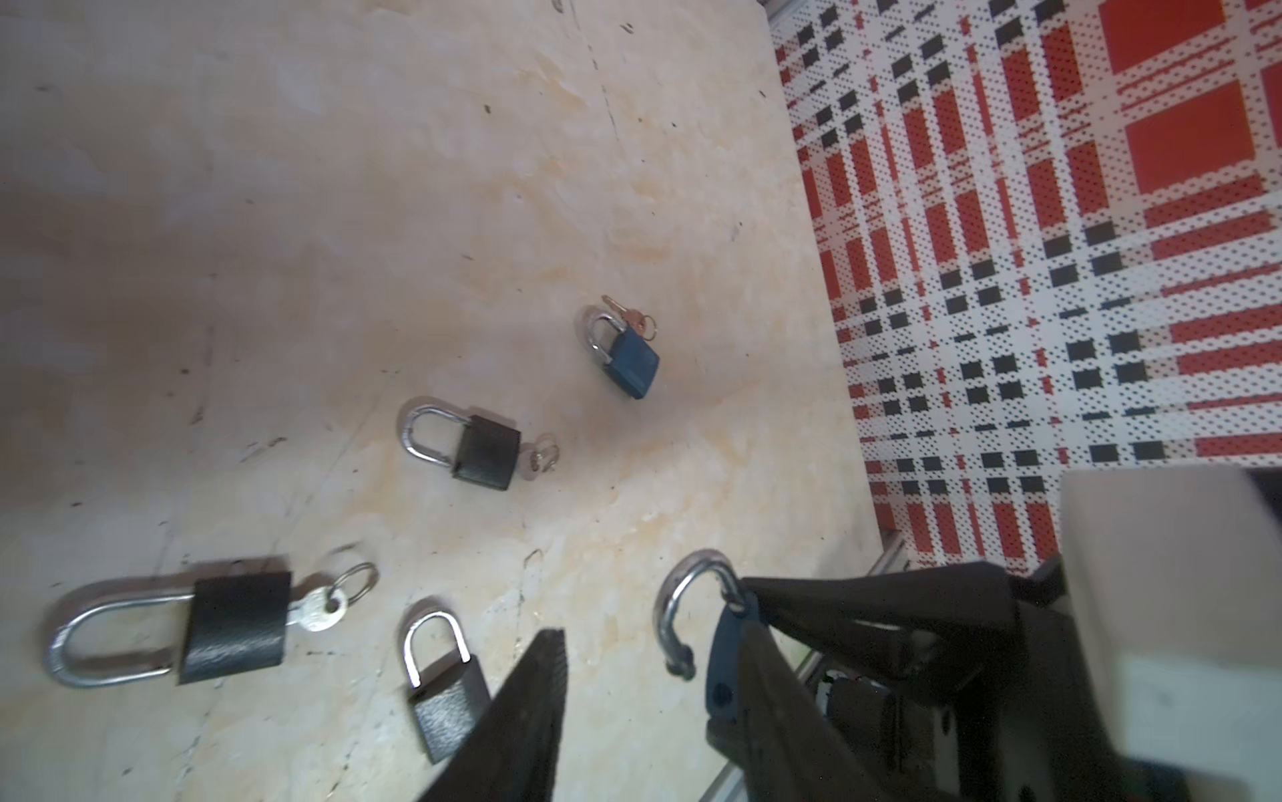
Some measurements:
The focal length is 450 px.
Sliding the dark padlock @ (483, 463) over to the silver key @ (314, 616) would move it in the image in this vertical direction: down.
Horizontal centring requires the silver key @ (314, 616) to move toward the right.
